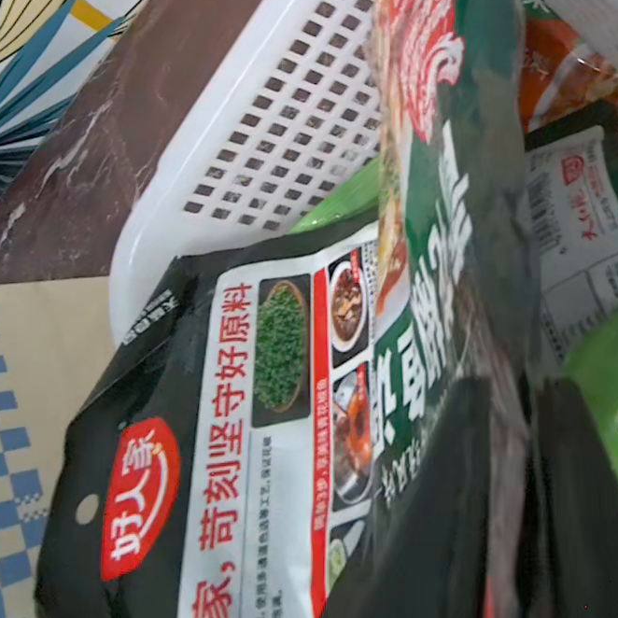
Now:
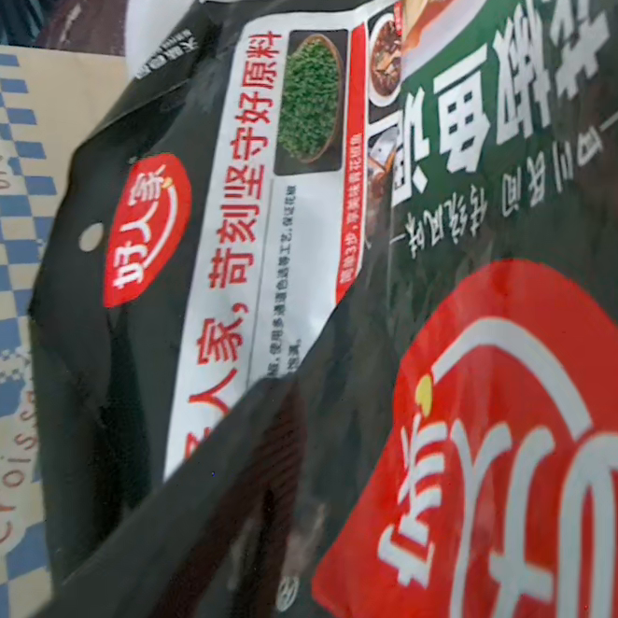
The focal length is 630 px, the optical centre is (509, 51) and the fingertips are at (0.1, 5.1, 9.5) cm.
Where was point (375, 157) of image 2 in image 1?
[339, 401]
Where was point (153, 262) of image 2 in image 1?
[149, 532]
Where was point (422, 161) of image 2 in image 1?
[391, 415]
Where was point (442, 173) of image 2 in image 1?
[406, 423]
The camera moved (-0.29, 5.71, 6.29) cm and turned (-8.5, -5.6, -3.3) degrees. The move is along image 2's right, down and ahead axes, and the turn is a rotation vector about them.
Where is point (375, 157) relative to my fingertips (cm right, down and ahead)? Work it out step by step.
Same point in image 1: (339, 401)
Lens distortion: small, but non-square pixels can throw off triangulation
Depth ~ 22.0 cm
Right of the camera ~ -4.7 cm
Down from the camera ~ 3.4 cm
Offset = (right, down, depth) - fingertips = (-4.7, 3.4, 22.0) - (0.1, 5.1, 9.5) = (-4.8, -1.7, 12.5) cm
Between the fingers? no
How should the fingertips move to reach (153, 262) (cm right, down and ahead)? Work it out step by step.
Same point in image 1: (149, 532)
Lens distortion: small, but non-square pixels can throw off triangulation
Depth ~ 20.0 cm
Right of the camera ~ -11.3 cm
Down from the camera ~ 6.3 cm
Offset = (right, down, depth) - fingertips = (-11.3, 6.3, 20.0) - (0.1, 5.1, 9.5) = (-11.4, 1.2, 10.5) cm
Between the fingers? no
